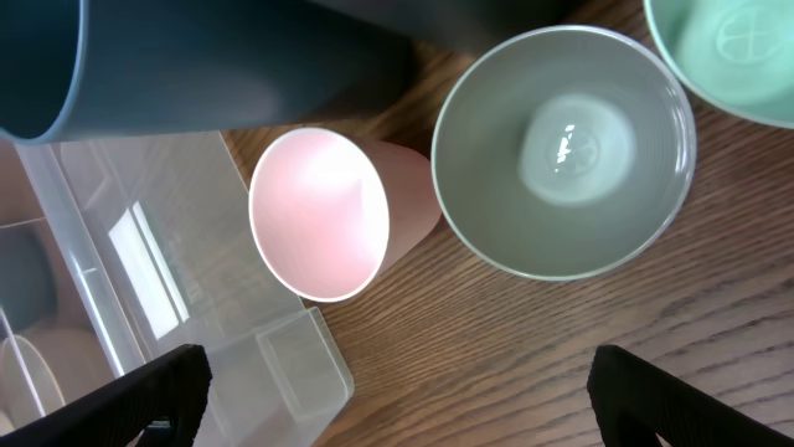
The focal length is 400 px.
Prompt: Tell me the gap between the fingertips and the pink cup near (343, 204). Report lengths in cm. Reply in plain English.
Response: The straight-line distance between the gripper tips and the pink cup near (343, 204) is 13.9 cm.

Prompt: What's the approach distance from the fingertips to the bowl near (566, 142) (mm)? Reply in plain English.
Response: Along the tool axis, the bowl near (566, 142) sits beyond the tool tip by 120 mm.

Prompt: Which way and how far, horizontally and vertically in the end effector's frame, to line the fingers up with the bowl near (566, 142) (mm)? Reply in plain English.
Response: The in-plane displacement from the gripper axis to the bowl near (566, 142) amounts to 82 mm right and 26 mm up.

